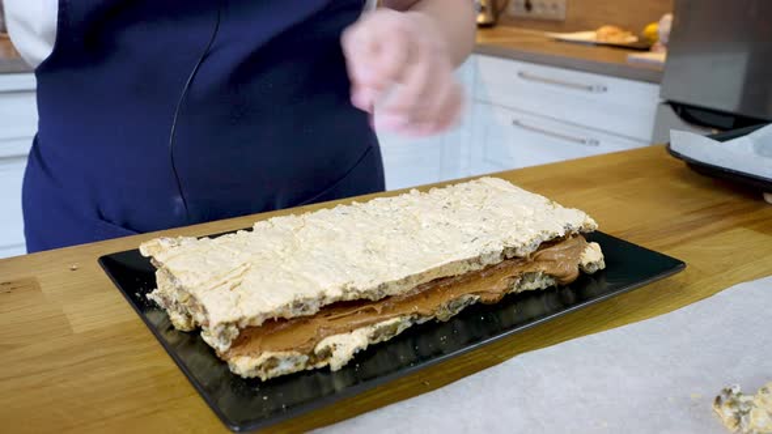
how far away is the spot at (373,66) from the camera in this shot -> 0.884 meters.
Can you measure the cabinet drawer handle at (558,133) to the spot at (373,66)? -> Close to 1.040 meters.
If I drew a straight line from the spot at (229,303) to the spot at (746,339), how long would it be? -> Just about 0.438 meters.
